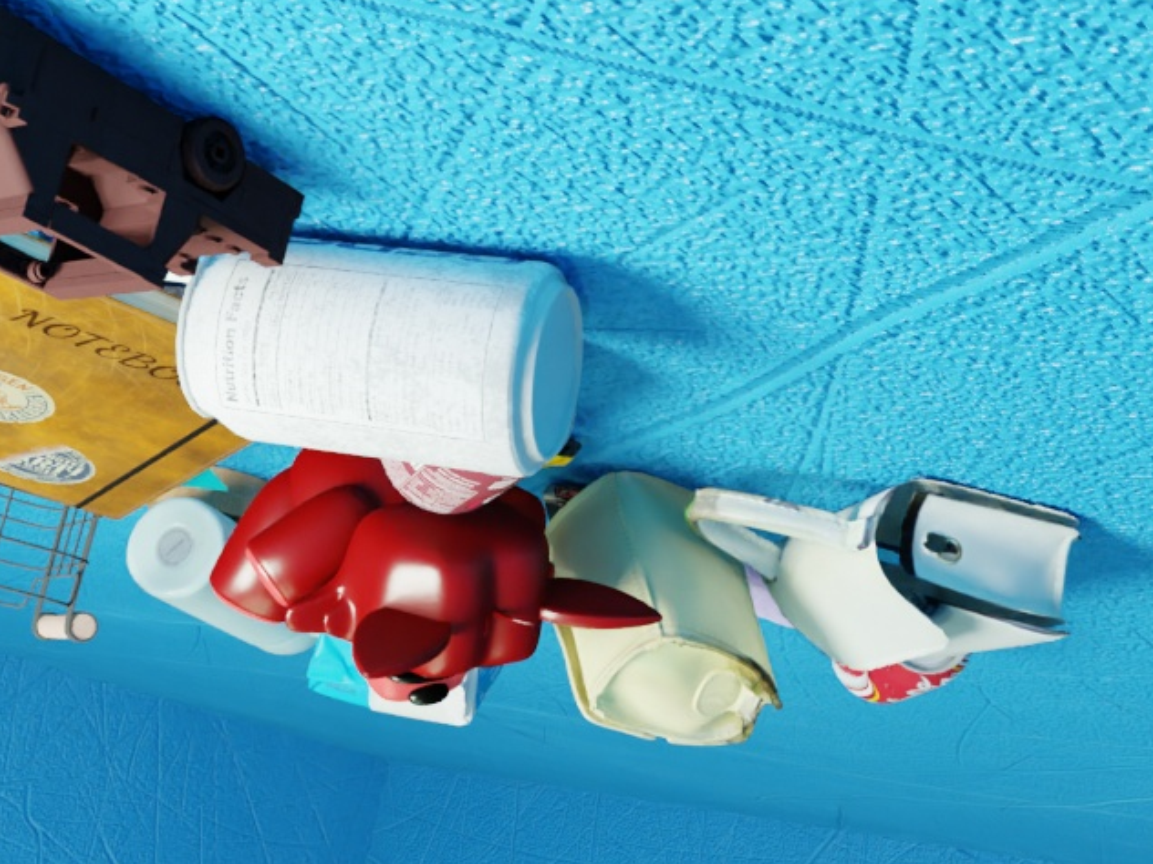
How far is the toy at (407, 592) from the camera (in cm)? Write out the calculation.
Edge pixels: (211, 575), (657, 620)
Physical size parallel to the image plane ≈ 21.8 cm
Size in pixels = √((657 − 211)² + (620 − 575)²) = 448 px
Focal length ≈ 1670 px
Distance from the camera = focal length × physical size / size in pixels = 1670 × 21.8 / 448 = 81.3 cm
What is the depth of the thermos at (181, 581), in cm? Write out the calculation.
Edge pixels: (129, 534), (314, 640)
Physical size parallel to the image plane ≈ 14.1 cm
Size in pixels = √((314 − 129)² + (640 − 534)²) = 213 px
Distance from the camera = focal length × physical size / size in pixels = 1670 × 14.1 / 213 = 110.5 cm
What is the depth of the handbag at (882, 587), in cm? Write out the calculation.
Edge pixels: (703, 537), (1077, 517)
Physical size parallel to the image plane ≈ 18.3 cm
Size in pixels = √((1077 − 703)² + (537 − 517)²) = 375 px
Distance from the camera = focal length × physical size / size in pixels = 1670 × 18.3 / 375 = 81.5 cm
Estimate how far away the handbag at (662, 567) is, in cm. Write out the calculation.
Edge pixels: (662, 478), (662, 740)
Physical size parallel to the image plane ≈ 13.5 cm
Size in pixels = 740 − 478 = 262 px
Distance from the camera = focal length × physical size / size in pixels = 1670 × 13.5 / 262 = 86.0 cm
